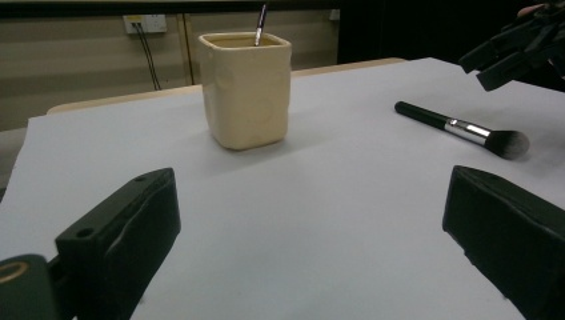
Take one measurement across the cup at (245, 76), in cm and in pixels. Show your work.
Real span ≈ 13.5 cm
Edges: (245, 32), (245, 148)
Span in pixels = 148 - 32 = 116 px
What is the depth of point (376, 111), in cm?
42.7
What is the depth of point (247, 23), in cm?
155.1
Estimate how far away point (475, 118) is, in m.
0.416
